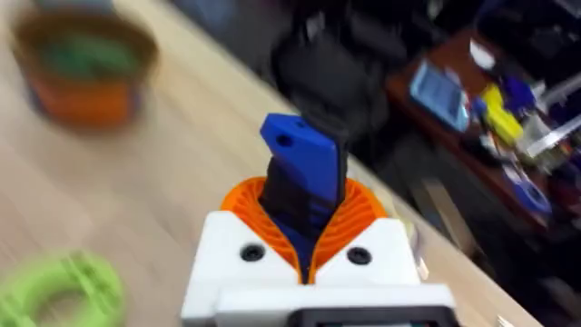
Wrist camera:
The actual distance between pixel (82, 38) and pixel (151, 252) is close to two hundred fifty-seven millimetres.
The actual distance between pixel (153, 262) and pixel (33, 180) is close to one hundred forty-one millimetres.
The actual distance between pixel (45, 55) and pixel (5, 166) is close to one hundred twenty-three millimetres.
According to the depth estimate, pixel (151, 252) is three hundred thirty-five millimetres from the camera.
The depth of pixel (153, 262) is three hundred thirty millimetres.
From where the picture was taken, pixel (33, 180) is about three hundred twenty-one millimetres away.
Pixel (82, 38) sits three hundred eighty millimetres from the camera.
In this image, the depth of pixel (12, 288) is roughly two hundred fifty millimetres.
